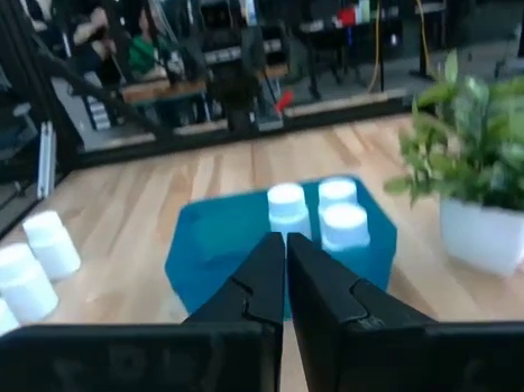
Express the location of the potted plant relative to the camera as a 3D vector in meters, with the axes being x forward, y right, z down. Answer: (0.278, 0.175, -0.023)
